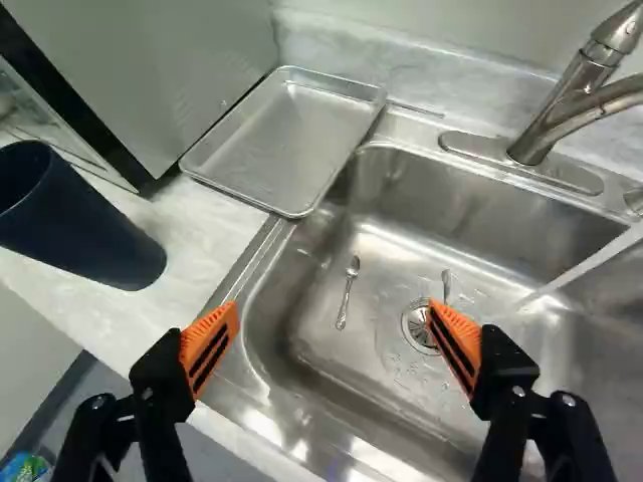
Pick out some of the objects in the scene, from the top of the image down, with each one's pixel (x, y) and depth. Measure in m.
- silver microwave: [125, 89], 0.265 m
- metal baking tray: [279, 151], 0.408 m
- metal spoon: [352, 272], 0.525 m
- sink drain strainer: [413, 318], 0.498 m
- stainless steel sink: [328, 365], 0.455 m

